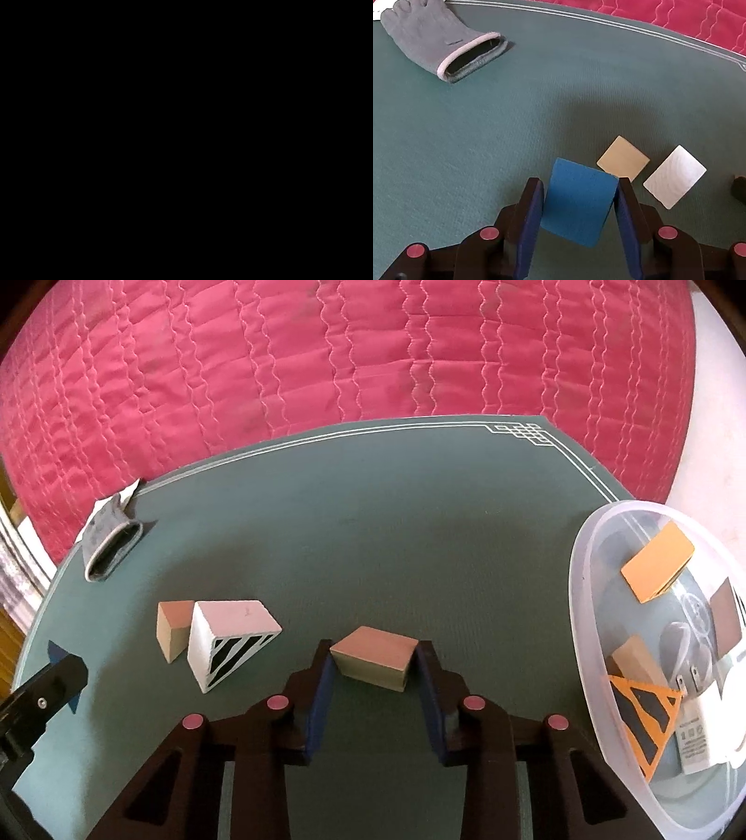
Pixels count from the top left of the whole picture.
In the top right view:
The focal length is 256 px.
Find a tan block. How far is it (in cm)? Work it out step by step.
Location: (623, 159)
Opposite edges: (607, 149), (638, 174)
Size in the image = sqrt((638 - 607)**2 + (174 - 149)**2) = 40 px
Real size ~ 3.0 cm
Depth = focal length * real size / size in the image = 256 * 3.0 / 40 = 19.2 cm
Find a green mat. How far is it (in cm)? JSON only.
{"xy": [414, 158], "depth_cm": 15.6}
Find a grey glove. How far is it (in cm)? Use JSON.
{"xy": [443, 34], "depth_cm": 24.0}
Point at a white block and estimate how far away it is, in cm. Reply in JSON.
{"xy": [675, 177], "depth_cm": 17.8}
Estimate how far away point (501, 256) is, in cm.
7.0
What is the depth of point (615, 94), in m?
0.26
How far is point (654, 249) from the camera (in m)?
0.07
